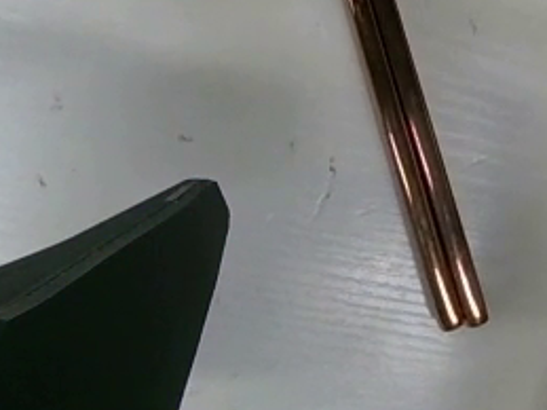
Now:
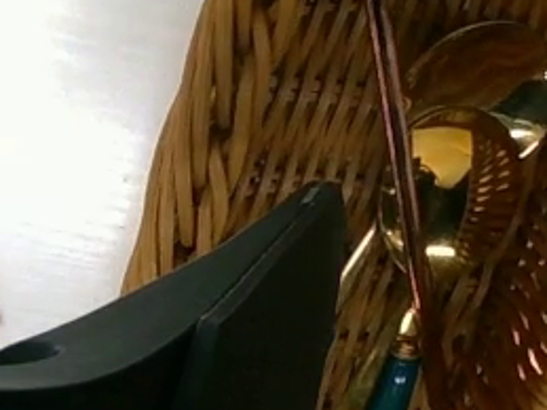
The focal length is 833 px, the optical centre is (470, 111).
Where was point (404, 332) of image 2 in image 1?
out of view
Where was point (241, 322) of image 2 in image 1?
on the gripper
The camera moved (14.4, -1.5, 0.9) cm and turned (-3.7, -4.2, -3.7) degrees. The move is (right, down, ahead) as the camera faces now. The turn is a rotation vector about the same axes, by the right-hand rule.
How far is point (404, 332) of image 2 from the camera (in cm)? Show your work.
In image 1: out of view, so can't triangulate
Estimated depth: about 24.4 cm
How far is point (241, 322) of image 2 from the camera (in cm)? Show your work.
In image 1: it moves with the camera, so can't triangulate
Estimated depth: about 8.8 cm
